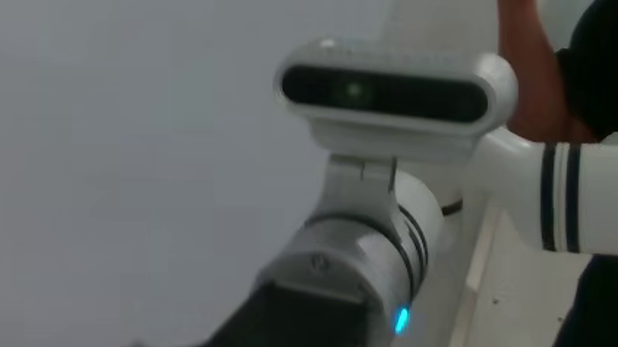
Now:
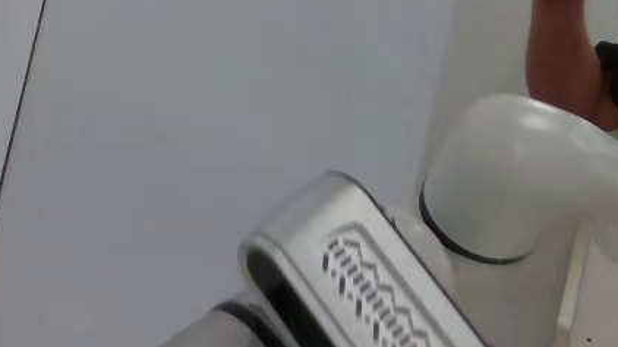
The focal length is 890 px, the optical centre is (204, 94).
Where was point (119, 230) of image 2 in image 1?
[31, 194]
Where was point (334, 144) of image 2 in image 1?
[267, 109]
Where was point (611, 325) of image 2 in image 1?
[517, 288]
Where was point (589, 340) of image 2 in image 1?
[495, 302]
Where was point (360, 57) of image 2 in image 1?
[299, 17]
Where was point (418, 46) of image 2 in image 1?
[359, 8]
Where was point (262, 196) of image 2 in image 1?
[188, 162]
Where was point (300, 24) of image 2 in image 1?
out of view
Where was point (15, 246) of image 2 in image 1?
out of view
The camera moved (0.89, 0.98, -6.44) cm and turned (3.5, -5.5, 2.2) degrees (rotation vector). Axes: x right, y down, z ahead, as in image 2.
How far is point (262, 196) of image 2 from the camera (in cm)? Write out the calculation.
Match in image 1: (188, 162)
Lens distortion: small
With the camera's turn undone = (188, 162) rotated by (-3.5, 5.5, -2.2) degrees = (277, 216)
Shift in y = 216 − 196 = 20 px
Pixels from centre = 216 − 94 = 122 px
Depth = (focal length × move down − pixels from centre × move ahead) ÷ shift = (890 × 0.98 − 122 × (-6.44)) ÷ 20 = (872.2 − (-785.68)) ÷ 20 = 1657.88 ÷ 20 = 82.9 cm
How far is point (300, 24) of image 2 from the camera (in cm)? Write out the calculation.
Match in image 1: out of view, so can't triangulate
Depth by eye ≈ 84.5 cm
